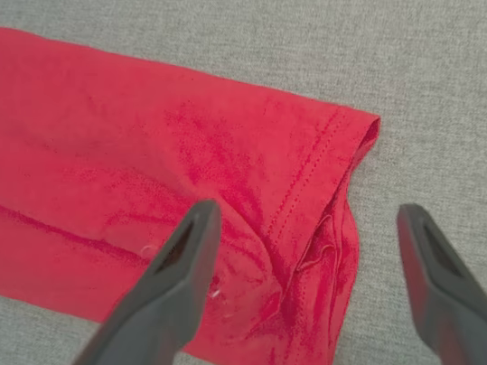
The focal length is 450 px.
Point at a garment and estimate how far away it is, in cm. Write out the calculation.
Location: (0, 154)
Edge pixels: (10, 296), (96, 49)
Size in the image = sqrt((96 - 10)**2 + (296 - 49)**2) = 262 px
Actual size ~ 13.3 cm
Depth = focal length * actual size / size in the image = 450 * 13.3 / 262 = 22.8 cm
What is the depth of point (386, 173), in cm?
19.8
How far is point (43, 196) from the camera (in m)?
0.216
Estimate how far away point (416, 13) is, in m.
0.214
